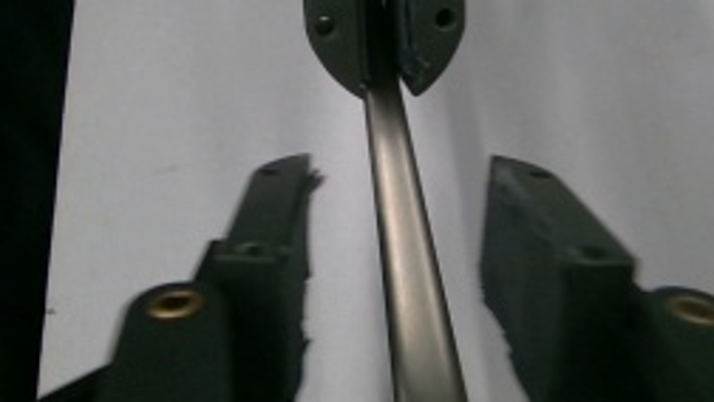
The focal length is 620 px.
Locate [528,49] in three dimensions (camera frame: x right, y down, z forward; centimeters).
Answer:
(4.7, -4.2, 16.8)

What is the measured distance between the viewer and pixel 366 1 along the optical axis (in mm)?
96

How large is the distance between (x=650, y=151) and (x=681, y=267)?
0.030 meters

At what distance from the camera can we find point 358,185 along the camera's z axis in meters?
0.157

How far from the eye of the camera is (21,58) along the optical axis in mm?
226

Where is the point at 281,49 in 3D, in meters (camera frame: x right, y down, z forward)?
(-0.021, -0.043, 0.172)

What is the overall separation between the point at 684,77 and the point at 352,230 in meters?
0.096

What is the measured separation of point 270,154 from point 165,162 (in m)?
0.028

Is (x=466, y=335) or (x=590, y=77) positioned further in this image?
(x=590, y=77)

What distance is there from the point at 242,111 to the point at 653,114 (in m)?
0.108

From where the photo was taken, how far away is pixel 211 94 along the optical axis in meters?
0.168

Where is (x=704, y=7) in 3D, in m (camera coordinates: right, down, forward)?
(0.096, -0.054, 0.169)

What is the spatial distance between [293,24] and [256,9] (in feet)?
0.041

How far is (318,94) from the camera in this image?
166 mm

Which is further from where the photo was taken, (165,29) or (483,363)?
(165,29)

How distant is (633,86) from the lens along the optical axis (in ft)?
0.533

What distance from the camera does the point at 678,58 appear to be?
164 millimetres

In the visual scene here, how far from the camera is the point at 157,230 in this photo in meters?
0.155

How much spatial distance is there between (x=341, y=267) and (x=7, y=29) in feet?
0.570

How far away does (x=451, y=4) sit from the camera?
3.52 inches
